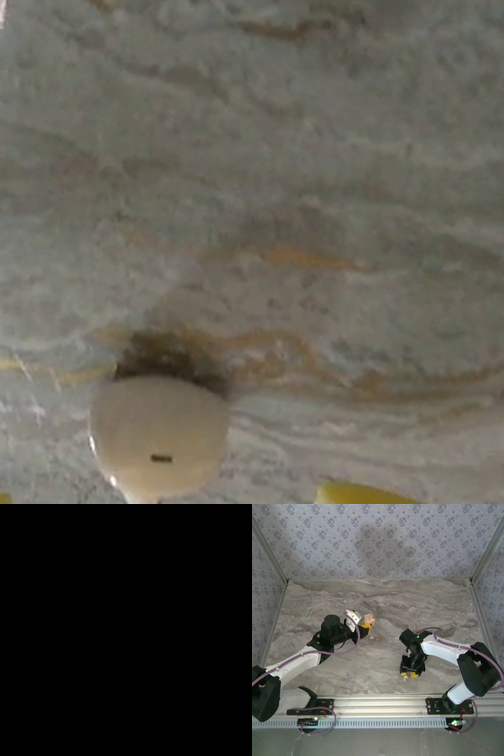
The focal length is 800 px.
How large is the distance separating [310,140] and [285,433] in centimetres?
4.9

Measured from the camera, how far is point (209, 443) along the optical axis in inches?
4.07

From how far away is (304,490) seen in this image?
0.121 metres

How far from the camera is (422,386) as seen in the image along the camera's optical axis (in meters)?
0.102

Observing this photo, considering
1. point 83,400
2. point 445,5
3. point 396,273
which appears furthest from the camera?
point 83,400

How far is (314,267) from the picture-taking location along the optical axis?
0.090 m

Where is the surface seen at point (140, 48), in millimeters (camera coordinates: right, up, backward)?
(-10, 19, -72)

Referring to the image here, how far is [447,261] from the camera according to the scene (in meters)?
0.087

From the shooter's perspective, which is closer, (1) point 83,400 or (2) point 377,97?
(2) point 377,97

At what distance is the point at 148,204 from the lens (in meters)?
0.085

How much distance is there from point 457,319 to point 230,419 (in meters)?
0.035

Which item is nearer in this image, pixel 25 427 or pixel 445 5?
pixel 445 5

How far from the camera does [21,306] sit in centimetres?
9.9

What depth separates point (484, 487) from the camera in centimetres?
11.5

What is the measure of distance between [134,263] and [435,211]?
0.034m

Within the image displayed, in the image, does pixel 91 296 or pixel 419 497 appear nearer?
pixel 91 296

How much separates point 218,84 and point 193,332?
0.036m

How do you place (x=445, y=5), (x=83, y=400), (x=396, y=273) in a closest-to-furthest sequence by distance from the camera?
(x=445, y=5) → (x=396, y=273) → (x=83, y=400)

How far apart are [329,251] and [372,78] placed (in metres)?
0.022

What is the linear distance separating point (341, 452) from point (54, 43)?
6.9 cm

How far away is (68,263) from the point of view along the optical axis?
0.093 metres

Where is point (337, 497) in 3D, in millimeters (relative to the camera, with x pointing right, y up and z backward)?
(9, -26, -88)

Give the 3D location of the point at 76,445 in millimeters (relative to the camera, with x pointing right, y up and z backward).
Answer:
(-27, -29, -120)
